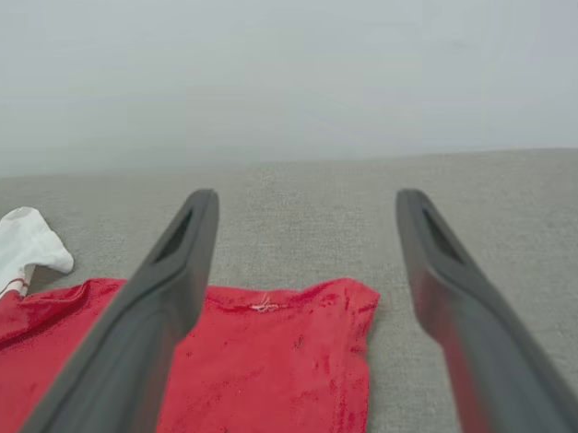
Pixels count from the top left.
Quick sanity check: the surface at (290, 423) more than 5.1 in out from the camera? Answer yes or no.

Yes.

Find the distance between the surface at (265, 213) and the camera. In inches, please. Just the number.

16.1

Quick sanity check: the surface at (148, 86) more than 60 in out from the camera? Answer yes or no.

No.

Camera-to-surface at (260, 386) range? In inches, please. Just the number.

10.4

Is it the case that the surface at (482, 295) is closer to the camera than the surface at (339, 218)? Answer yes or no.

Yes.

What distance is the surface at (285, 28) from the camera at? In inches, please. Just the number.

22.9

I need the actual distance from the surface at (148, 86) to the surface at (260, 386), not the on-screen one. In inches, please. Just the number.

20.5

